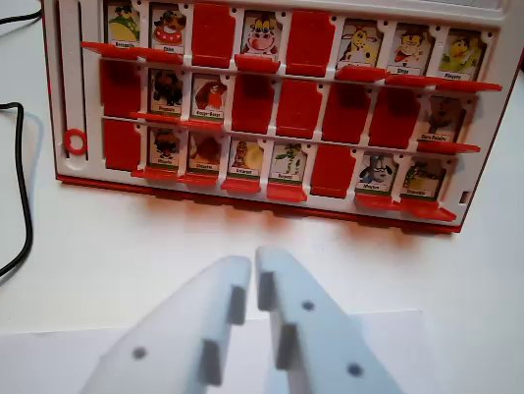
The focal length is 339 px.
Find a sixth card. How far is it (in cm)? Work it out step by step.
Location: (359, 44)
Endpoints: (341, 42), (380, 47)
Span in the image = sqrt((380 - 341)^2 + (47 - 42)^2) = 39 px
Actual span ≈ 2.5 cm
Depth = focal length * actual span / span in the image = 339 * 2.5 / 39 = 21.7 cm
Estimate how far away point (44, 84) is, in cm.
33.9
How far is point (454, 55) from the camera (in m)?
0.212
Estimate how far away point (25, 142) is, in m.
0.303
